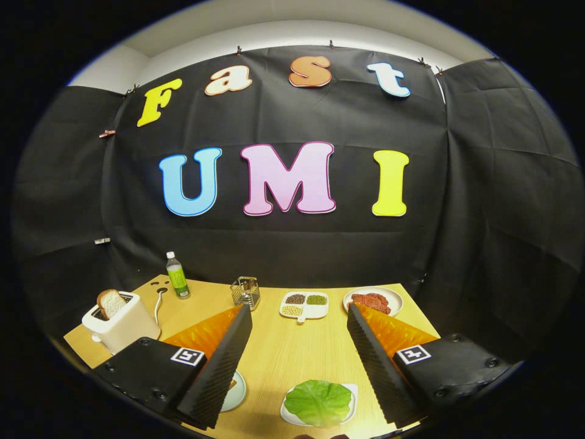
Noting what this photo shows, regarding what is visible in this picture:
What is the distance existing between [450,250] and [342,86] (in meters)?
1.021

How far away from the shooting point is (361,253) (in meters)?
0.805

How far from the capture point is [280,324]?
53.3 centimetres

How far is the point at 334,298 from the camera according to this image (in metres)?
0.677

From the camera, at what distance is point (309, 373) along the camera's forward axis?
32.0 centimetres

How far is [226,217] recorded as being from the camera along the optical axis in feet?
2.676

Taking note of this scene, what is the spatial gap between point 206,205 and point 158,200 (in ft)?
0.983

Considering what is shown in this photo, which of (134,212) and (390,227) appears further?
(134,212)

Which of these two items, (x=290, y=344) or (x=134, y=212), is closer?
(x=290, y=344)

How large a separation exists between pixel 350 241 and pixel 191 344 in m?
0.778

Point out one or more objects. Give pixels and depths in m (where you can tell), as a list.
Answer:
- green bottle (177, 275): 0.652 m
- green lettuce leaf (318, 402)
- wooden table (285, 353): 0.396 m
- small wire holder (245, 291)
- white toaster (122, 321)
- small white tray (350, 393)

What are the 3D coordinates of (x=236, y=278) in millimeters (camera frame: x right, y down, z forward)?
(-263, 310, 859)

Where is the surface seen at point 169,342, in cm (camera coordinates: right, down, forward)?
(-7.2, 7.8, 7.5)

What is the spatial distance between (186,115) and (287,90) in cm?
50.0

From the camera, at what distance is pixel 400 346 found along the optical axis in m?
0.073

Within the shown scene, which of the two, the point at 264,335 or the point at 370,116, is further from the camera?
the point at 370,116

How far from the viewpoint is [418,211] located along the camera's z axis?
772mm

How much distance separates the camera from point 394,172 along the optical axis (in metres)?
0.747
